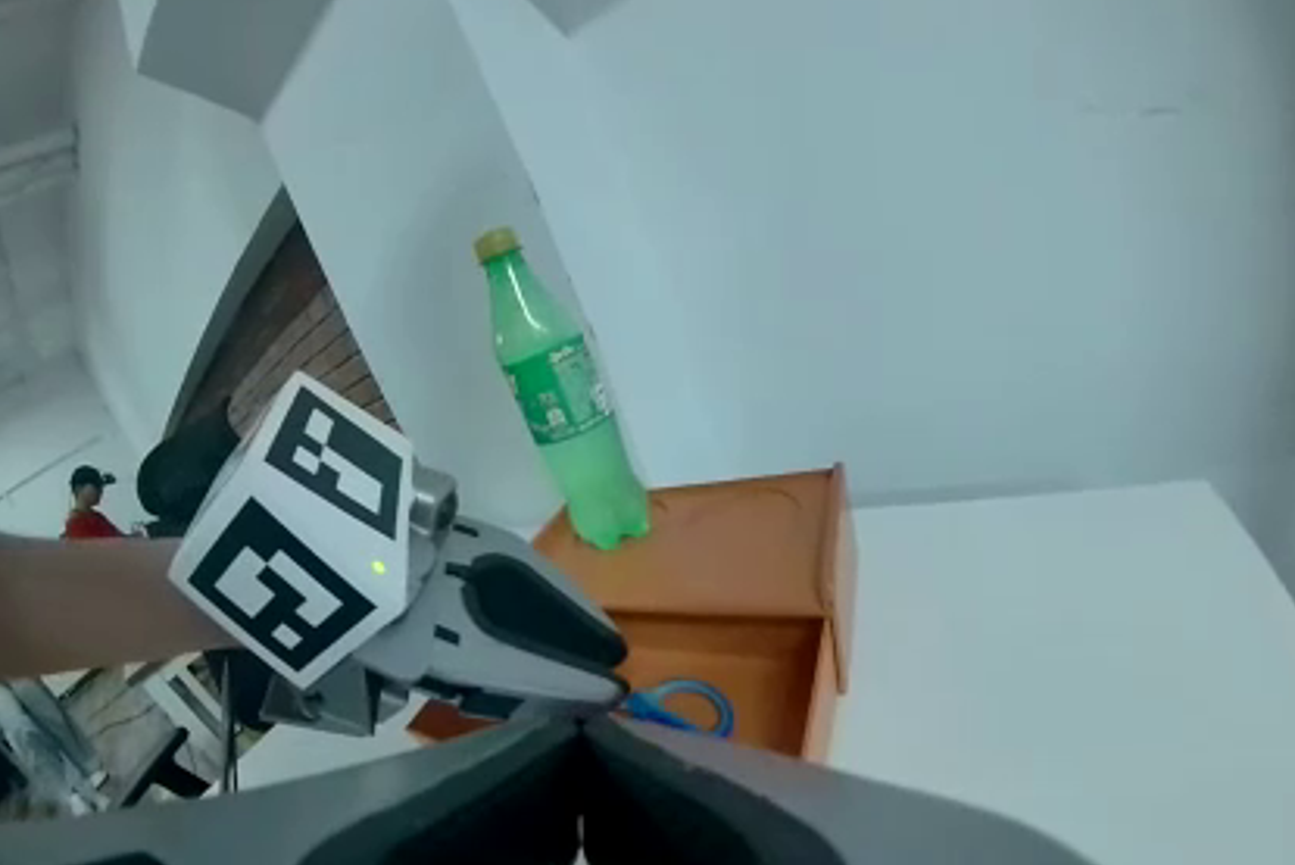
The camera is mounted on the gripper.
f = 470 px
Q: How far should the jaws open to grab the green bottle (cm)? A rough figure will do. Number only.
A: 6
Q: what length is the green bottle
I need it in cm. A rough figure will do. Number only.
A: 24
Q: Camera-to-box range (cm)? A rough figure will do. Number only.
A: 26
Q: I want to know how far the box at (731, 598) is from the green bottle at (544, 357). I need it in cm. A rough figure will do. Number only.
A: 19
Q: At what distance from the camera does the green bottle appear (cm)? A rough figure will do. Number only.
A: 30
